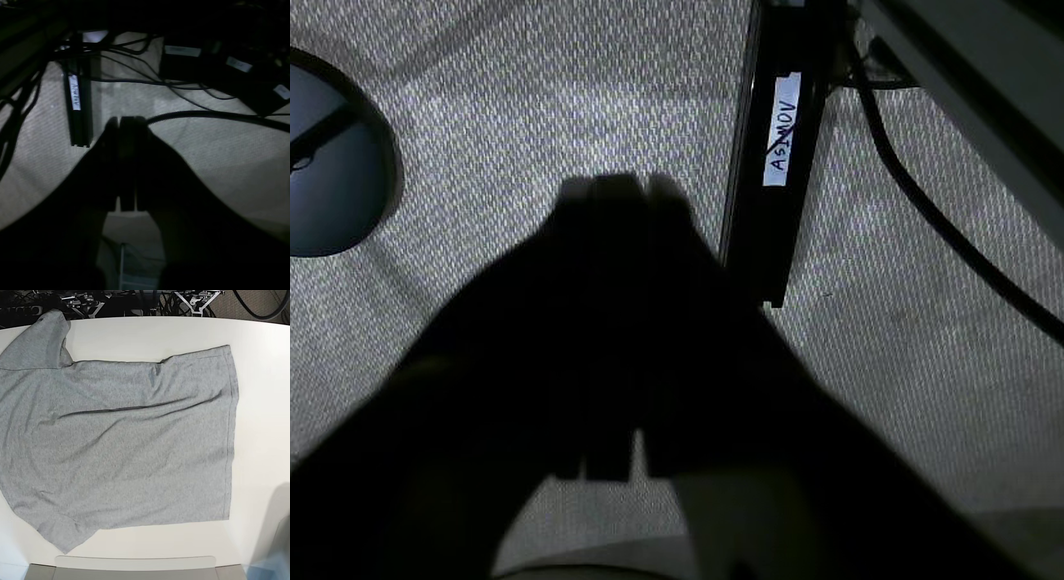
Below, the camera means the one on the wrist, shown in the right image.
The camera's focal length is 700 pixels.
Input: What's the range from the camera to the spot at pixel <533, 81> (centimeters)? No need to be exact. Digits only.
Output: 33
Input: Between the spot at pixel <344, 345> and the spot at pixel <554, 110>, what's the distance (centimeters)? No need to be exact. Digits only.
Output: 23
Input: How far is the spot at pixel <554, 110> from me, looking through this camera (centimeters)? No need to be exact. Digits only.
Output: 33
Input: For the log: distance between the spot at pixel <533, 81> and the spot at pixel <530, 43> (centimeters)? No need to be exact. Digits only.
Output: 2
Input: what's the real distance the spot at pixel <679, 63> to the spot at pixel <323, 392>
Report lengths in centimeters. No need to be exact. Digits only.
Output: 34
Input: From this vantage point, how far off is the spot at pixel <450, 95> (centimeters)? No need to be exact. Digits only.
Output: 33
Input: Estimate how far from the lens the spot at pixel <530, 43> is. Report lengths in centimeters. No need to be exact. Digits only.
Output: 32
